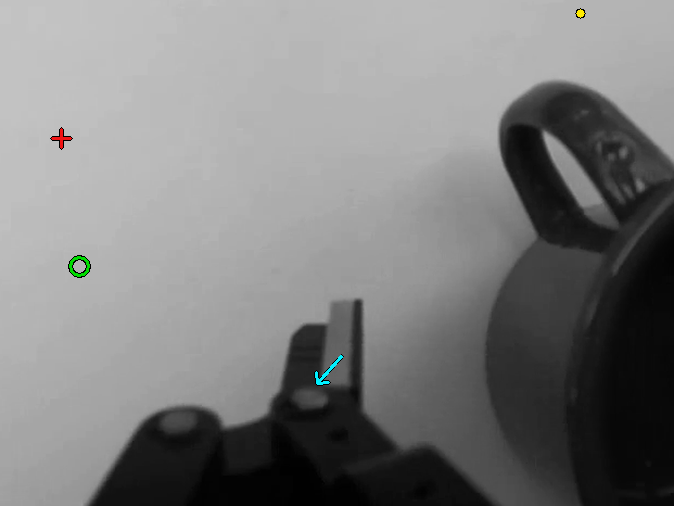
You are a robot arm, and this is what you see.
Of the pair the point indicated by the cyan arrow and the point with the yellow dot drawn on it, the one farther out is the point with the yellow dot drawn on it.
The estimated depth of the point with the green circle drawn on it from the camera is 19.8 centimeters.
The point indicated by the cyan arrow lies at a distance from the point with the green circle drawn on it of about 9.3 centimeters.
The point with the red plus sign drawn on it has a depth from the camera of 19.9 centimeters.
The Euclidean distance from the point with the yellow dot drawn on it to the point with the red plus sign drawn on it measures 13.6 centimeters.
